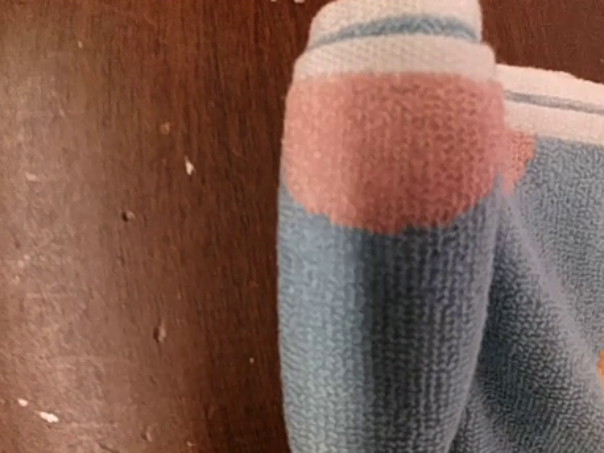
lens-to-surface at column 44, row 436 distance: 9 cm.
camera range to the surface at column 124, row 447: 9 cm.
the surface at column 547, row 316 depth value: 8 cm.
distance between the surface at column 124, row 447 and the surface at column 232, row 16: 10 cm.
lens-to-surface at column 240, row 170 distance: 9 cm.
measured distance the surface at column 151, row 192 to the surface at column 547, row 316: 8 cm.
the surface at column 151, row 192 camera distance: 9 cm.
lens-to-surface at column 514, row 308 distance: 8 cm.
